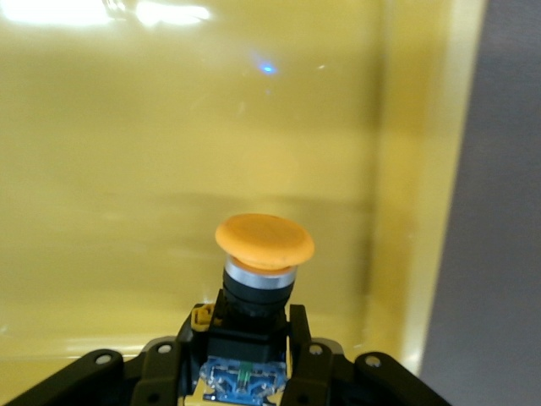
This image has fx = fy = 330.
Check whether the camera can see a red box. no
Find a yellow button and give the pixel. (265,240)
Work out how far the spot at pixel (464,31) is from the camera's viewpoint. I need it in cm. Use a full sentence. The depth of the spot at pixel (464,31) is 11.9 cm.
